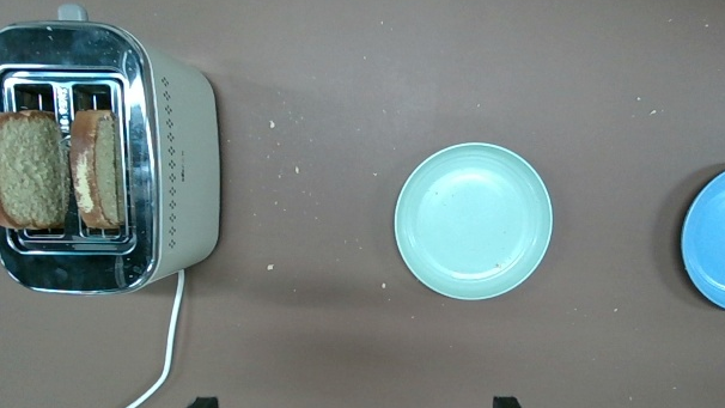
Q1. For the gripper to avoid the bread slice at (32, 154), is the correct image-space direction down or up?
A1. down

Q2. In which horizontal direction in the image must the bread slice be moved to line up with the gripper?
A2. right

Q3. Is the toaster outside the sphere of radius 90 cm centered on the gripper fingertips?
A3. no

